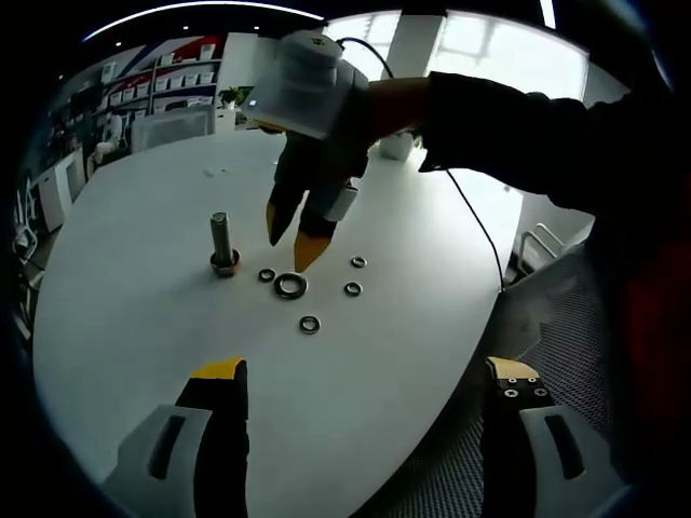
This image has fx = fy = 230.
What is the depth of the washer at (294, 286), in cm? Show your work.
True span ≈ 3.5 cm
Edges: (274, 286), (307, 286)
Span in the image = 307 − 274 = 33 px
Distance from the camera = focal length × true span / span in the image = 230 × 3.5 / 33 = 24.4 cm
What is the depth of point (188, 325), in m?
0.16
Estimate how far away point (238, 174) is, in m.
0.44
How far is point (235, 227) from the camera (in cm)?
28.8
